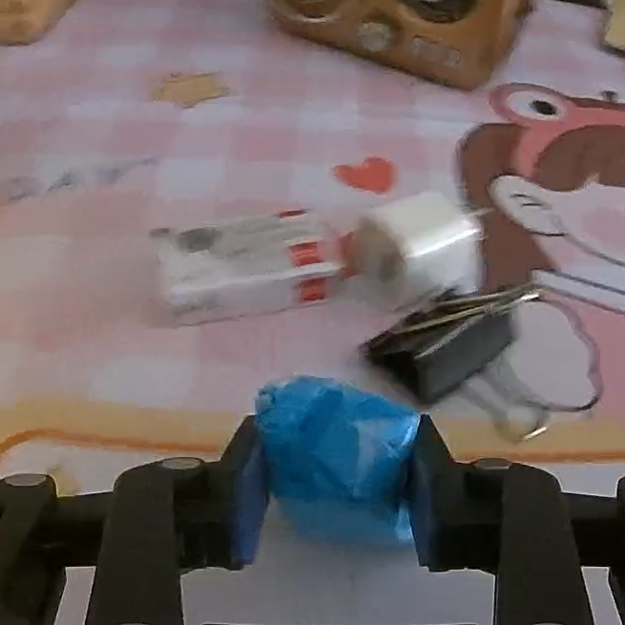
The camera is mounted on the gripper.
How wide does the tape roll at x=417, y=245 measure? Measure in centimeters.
Around 4.0 centimeters across.

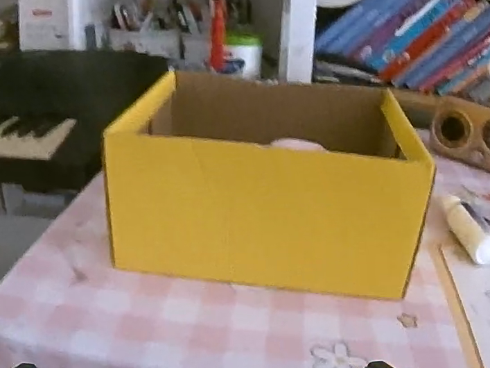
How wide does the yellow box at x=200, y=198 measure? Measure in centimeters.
Around 23.0 centimeters across.

